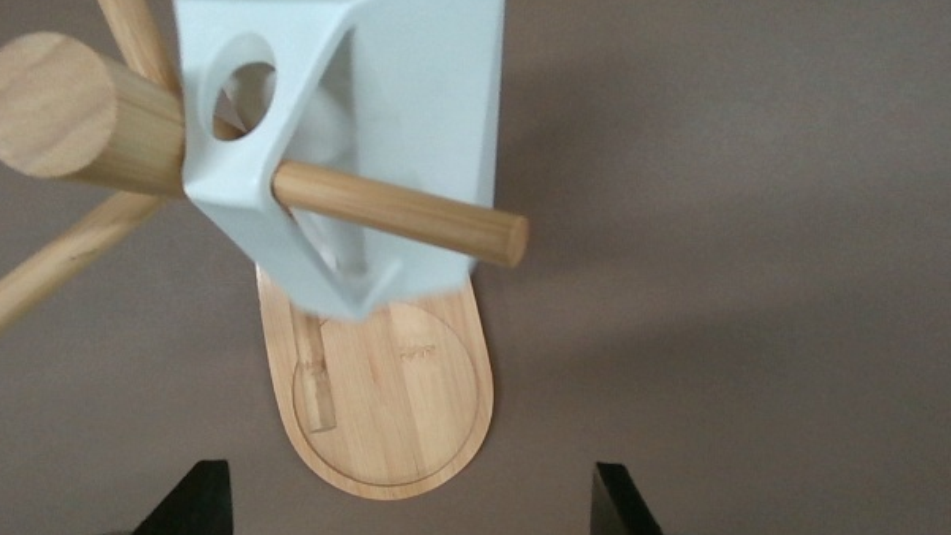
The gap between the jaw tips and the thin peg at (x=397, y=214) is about 3.4 in.
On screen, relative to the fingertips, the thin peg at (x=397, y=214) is higher.
